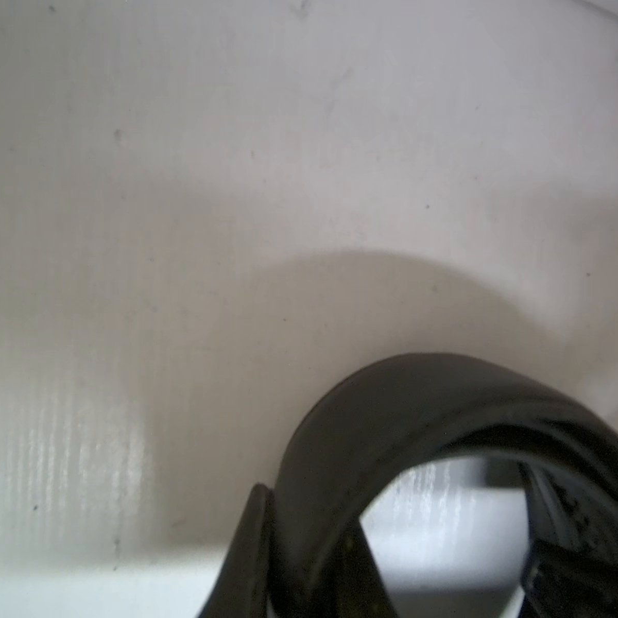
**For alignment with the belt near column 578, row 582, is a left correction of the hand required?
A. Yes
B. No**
B.

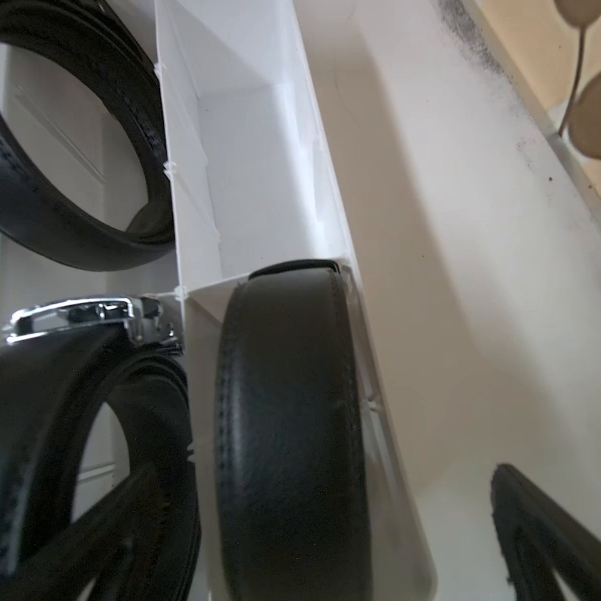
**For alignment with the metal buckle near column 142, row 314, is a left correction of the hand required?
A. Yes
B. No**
A.

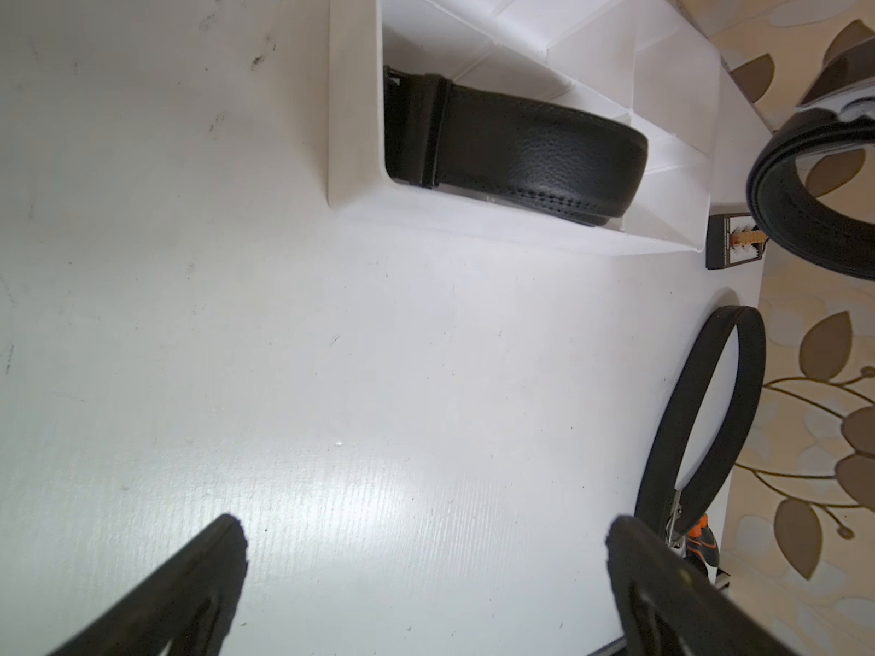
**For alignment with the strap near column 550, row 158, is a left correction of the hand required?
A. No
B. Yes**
A.

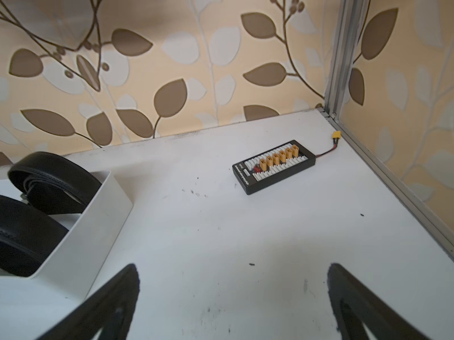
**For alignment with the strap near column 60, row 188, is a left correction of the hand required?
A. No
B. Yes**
B.

